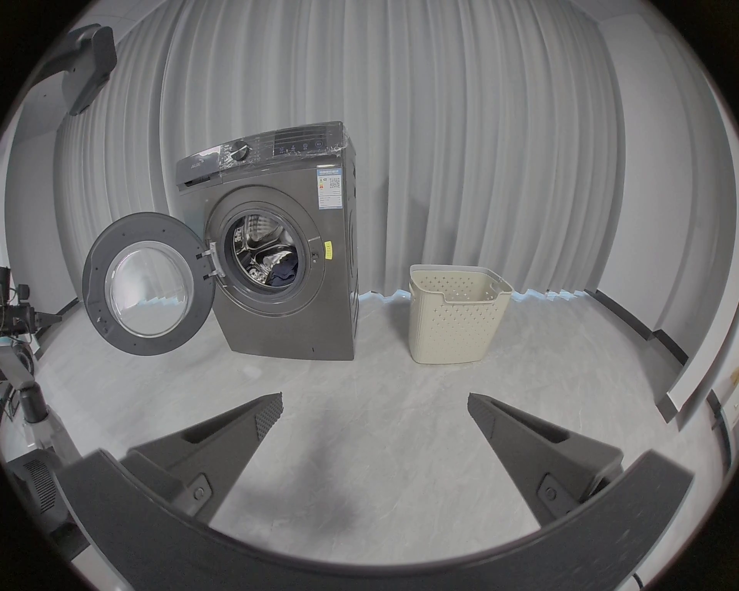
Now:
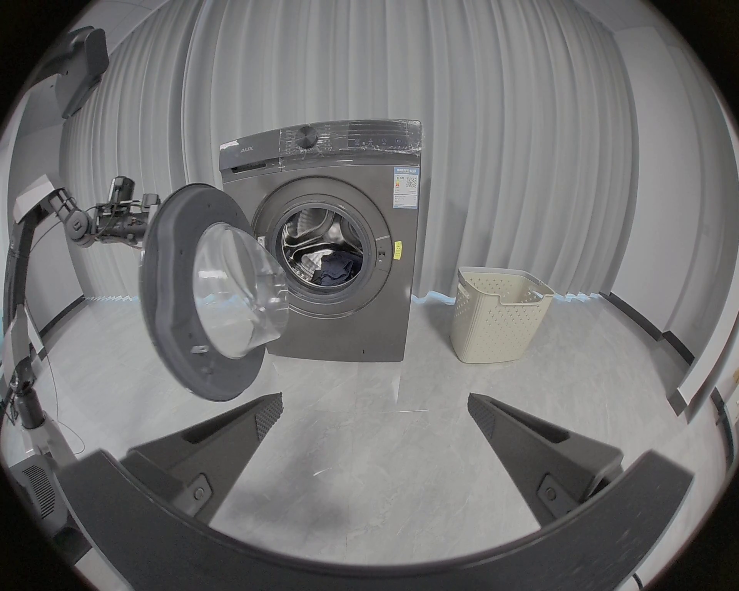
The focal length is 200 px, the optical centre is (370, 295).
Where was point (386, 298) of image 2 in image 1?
[325, 297]
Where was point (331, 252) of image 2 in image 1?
[289, 253]
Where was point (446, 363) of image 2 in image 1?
[399, 363]
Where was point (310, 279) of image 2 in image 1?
[263, 281]
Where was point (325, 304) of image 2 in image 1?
[272, 304]
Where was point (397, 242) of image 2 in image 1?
[327, 243]
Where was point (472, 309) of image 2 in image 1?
[418, 308]
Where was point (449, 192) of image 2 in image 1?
[411, 190]
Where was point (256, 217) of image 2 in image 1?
[207, 224]
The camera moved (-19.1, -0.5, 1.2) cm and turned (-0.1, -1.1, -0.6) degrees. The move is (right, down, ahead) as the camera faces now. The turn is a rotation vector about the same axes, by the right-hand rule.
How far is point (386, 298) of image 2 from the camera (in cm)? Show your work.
Same point in image 1: (325, 297)
Lens distortion: small
With the camera's turn undone = (325, 297) rotated by (0.1, 1.1, 0.6) degrees = (329, 296)
Shift in x = 329 - 386 = -57 px
Pixels from centre = 329 - 370 = -41 px
Depth = (focal length * move right - pixels from centre * move ahead) / shift = (200 * (-19.1) - (-41) * 1.2) / (-57) = (-3820 - (-49.2)) / (-57) = -3770.8 / (-57) = 66.2 cm
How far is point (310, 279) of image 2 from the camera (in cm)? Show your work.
Same point in image 1: (263, 281)
Lens distortion: too large to triangulate
Depth ~ 77.1 cm
